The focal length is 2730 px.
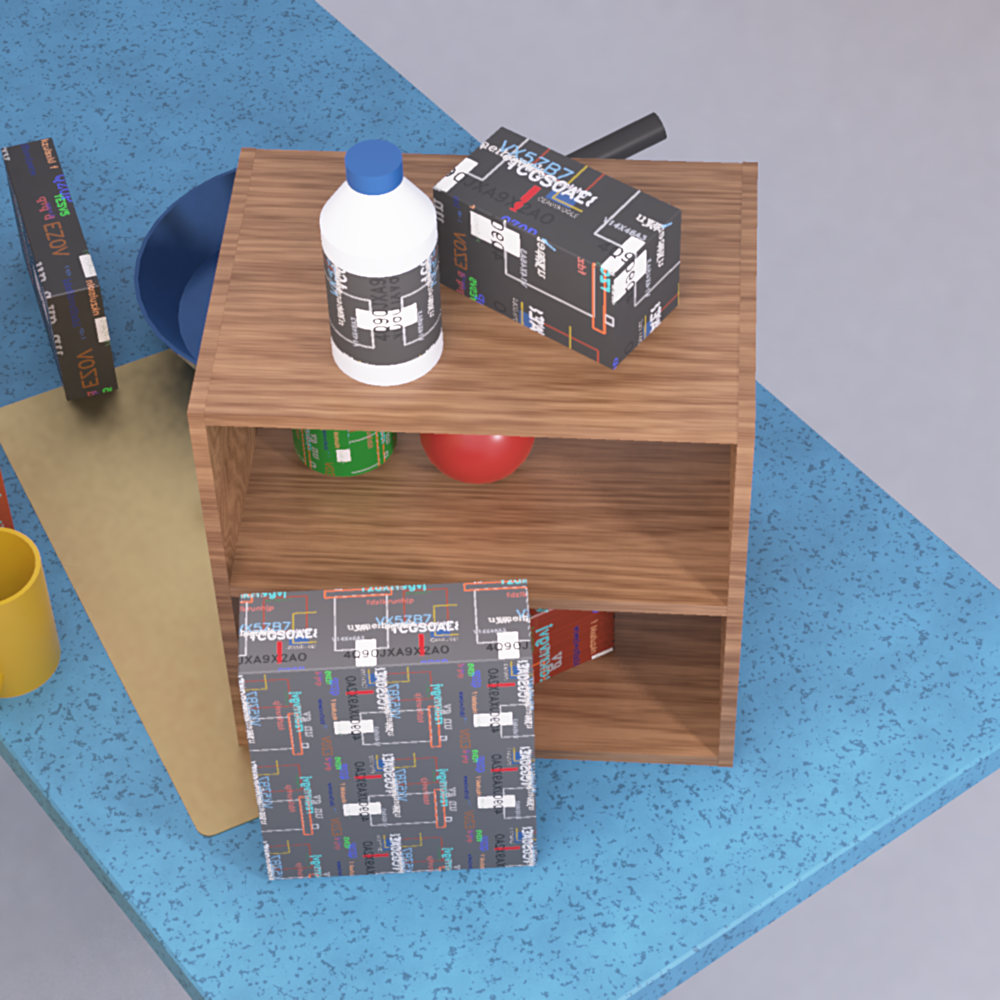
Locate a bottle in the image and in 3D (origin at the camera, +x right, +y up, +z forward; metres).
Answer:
(381, 270), at (-0.062, 0.121, 1.434)

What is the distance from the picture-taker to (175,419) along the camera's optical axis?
190.1 cm

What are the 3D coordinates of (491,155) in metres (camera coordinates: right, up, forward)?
(-0.005, 0.191, 1.514)

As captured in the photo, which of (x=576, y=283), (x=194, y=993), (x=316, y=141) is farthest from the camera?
(x=316, y=141)

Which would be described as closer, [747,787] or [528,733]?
[528,733]

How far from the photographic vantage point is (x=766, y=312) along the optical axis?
2.83m

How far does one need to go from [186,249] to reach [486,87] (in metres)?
1.15

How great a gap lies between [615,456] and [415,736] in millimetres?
229

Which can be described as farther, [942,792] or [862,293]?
[862,293]

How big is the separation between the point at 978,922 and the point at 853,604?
0.64 meters

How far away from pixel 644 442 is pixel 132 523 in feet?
1.25

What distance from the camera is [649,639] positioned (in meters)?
1.75

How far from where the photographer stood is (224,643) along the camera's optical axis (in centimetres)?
163.2

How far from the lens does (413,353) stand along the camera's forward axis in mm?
1485

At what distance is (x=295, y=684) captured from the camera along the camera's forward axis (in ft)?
4.92

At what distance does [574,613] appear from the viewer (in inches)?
66.64

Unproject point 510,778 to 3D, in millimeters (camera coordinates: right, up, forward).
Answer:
(6, -161, 1575)

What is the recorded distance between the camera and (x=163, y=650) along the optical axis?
1.76 meters
